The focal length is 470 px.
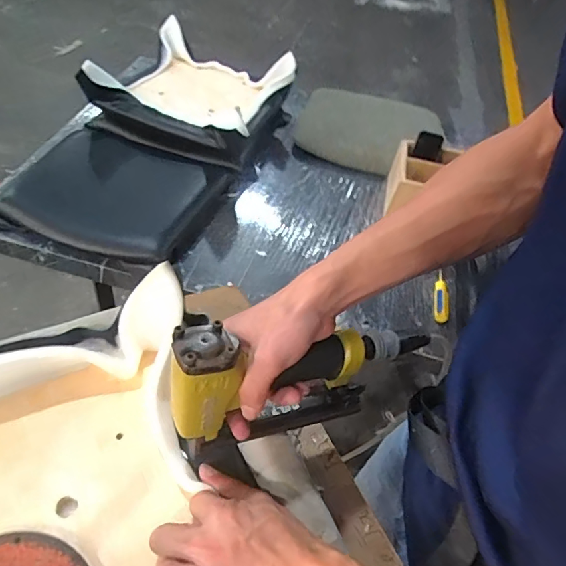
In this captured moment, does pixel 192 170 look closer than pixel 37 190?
No

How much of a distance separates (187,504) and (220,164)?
101.6cm

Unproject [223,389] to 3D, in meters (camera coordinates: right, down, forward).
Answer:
(-0.046, 0.082, 0.355)

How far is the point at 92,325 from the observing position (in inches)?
19.48

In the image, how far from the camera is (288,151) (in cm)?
144.4

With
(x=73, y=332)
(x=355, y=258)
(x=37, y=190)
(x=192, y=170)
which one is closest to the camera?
(x=355, y=258)

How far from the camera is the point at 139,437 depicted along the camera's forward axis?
1.441 ft

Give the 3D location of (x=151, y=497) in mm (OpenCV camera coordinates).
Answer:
(-116, 189, 400)

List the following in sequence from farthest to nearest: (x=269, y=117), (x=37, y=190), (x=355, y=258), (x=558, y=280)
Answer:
(x=269, y=117) → (x=37, y=190) → (x=355, y=258) → (x=558, y=280)

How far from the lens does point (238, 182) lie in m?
1.284

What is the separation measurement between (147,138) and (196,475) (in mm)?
1060

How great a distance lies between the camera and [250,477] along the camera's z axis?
0.432 m

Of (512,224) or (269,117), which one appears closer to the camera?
(512,224)

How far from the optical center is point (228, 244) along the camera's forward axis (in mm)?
1159

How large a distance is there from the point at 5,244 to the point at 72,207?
19.9 centimetres

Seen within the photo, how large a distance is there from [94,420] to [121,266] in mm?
627

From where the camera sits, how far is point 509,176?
0.380 m

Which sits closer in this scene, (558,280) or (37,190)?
(558,280)

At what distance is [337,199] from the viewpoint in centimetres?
135.1

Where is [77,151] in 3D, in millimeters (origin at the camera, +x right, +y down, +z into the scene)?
(-546, -349, 1205)

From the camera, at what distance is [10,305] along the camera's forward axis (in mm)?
1726

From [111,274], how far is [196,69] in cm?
78.3

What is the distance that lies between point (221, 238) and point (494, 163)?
2.778ft
